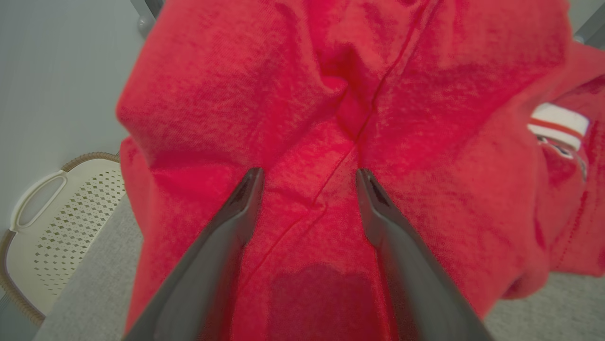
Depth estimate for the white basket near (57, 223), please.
40.3cm

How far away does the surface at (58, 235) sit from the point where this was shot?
41.0cm

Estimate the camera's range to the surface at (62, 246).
41.9cm

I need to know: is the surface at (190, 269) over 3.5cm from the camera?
yes

